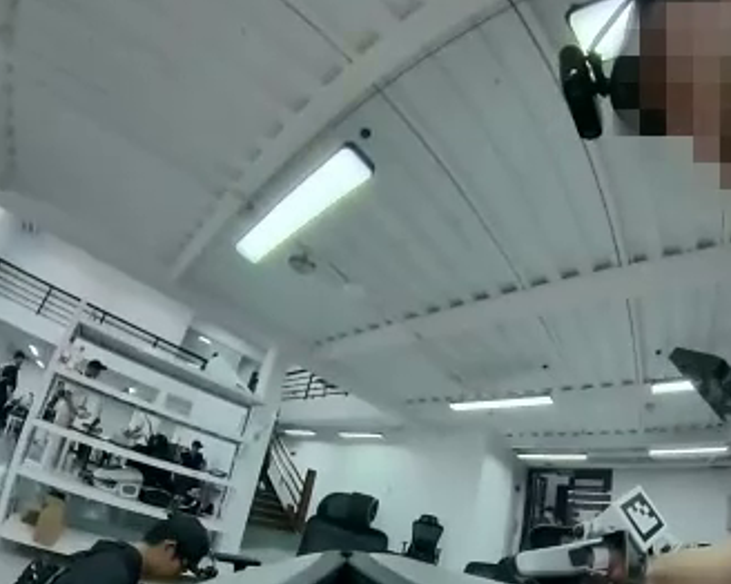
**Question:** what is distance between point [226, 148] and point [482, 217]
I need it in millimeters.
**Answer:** 1685mm

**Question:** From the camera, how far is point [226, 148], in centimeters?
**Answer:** 210.0cm

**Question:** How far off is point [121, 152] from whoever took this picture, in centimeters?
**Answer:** 216.6cm

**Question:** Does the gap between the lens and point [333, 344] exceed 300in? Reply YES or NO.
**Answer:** NO

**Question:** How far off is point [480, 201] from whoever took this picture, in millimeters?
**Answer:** 2123mm

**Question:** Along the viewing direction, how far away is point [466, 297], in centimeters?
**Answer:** 289.2cm

